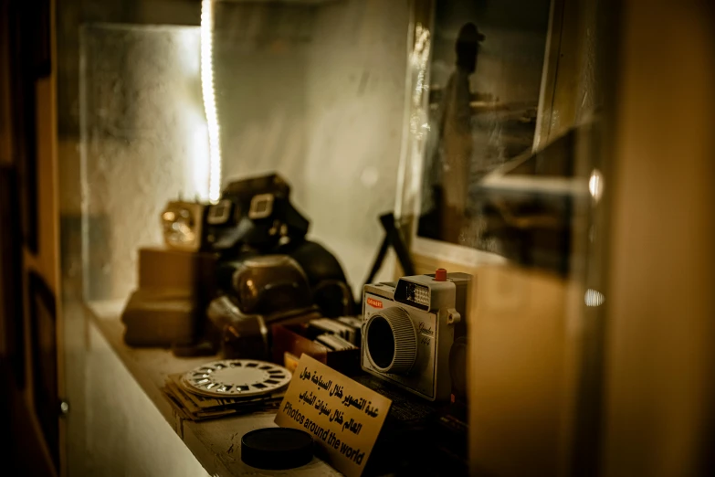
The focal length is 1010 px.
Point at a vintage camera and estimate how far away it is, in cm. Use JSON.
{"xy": [415, 331], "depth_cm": 82.1}
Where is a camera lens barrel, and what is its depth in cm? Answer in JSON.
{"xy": [391, 341], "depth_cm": 83.3}
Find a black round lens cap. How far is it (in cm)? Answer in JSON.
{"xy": [277, 448], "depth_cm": 77.9}
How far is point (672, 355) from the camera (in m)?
0.570
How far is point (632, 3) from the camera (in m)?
0.561
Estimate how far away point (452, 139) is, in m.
1.003
